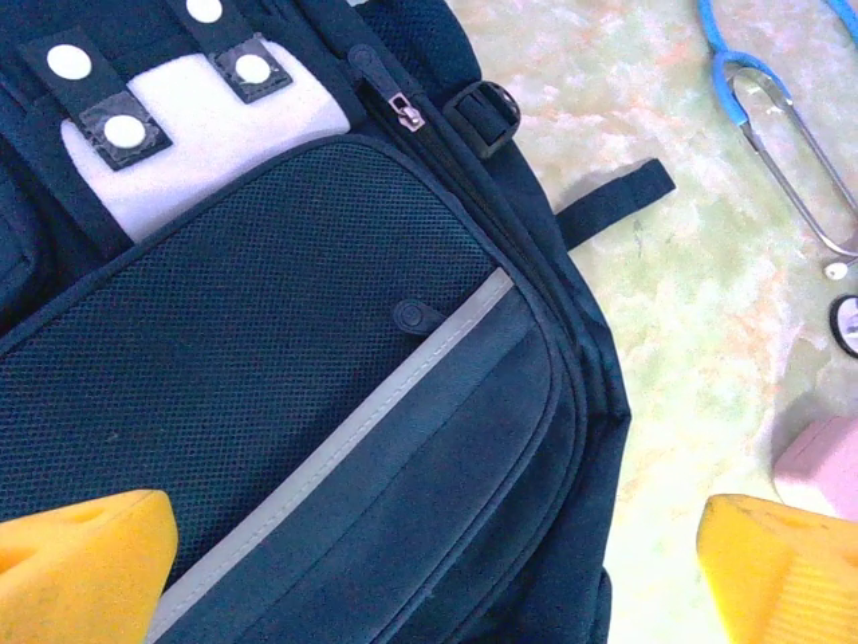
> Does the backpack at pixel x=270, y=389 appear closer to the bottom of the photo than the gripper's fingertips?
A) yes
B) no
B) no
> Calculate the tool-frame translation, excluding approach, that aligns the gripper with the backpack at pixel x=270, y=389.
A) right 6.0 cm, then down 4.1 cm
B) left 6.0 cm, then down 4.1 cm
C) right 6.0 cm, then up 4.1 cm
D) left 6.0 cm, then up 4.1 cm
B) left 6.0 cm, then down 4.1 cm
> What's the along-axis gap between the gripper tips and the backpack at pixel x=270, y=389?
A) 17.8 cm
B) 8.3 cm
B) 8.3 cm
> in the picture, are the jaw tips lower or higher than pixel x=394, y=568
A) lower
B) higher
B) higher
